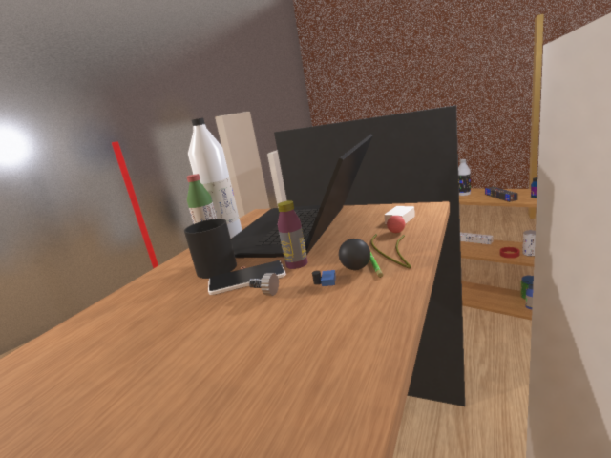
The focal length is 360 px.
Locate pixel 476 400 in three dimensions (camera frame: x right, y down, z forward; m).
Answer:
(0.696, 0.696, 1.461)

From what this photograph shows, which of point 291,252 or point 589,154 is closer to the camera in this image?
point 589,154

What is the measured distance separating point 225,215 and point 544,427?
34.72 inches

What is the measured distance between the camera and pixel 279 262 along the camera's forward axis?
2.389ft

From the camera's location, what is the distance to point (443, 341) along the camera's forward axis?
1374mm

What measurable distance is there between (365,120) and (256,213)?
0.475 m

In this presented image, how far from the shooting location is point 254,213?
3.817 feet

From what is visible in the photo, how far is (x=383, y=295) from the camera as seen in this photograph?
56.1 cm

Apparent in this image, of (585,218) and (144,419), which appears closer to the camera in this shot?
(144,419)

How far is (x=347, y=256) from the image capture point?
2.071ft

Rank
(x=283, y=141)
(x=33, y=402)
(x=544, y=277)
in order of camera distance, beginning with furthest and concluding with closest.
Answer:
(x=283, y=141) → (x=544, y=277) → (x=33, y=402)

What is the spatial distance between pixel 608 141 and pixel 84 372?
0.699 metres

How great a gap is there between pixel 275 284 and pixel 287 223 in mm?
122

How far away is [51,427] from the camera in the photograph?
41.1 cm

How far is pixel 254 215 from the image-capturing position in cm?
114.1

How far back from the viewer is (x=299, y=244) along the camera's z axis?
0.696 meters

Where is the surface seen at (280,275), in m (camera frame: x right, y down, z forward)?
(-0.048, 0.087, 0.677)
